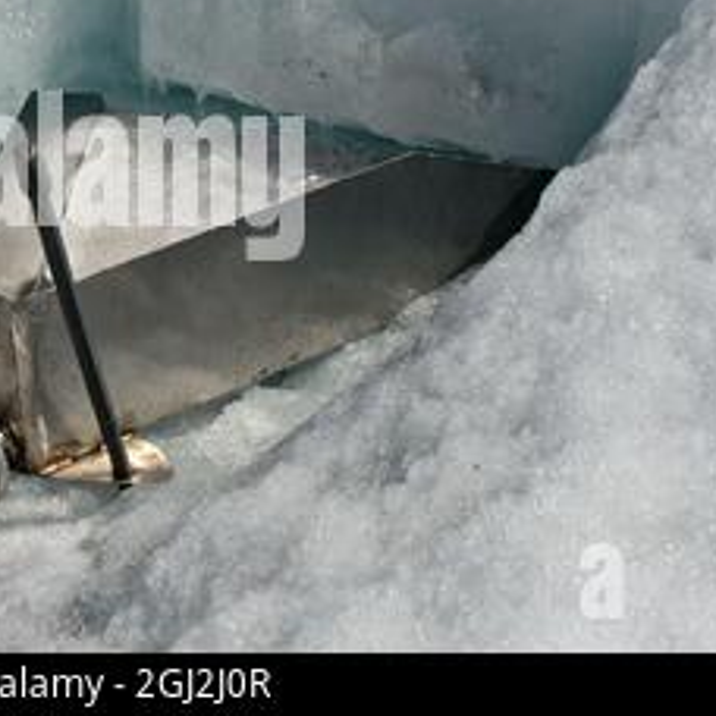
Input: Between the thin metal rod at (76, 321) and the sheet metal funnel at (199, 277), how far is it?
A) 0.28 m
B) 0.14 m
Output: A
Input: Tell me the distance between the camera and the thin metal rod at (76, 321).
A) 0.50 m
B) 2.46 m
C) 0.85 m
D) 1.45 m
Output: B
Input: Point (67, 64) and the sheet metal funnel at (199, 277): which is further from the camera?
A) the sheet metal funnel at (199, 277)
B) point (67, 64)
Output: B
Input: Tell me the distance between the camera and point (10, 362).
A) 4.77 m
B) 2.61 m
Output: B
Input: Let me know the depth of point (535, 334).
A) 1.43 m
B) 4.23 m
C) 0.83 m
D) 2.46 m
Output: D
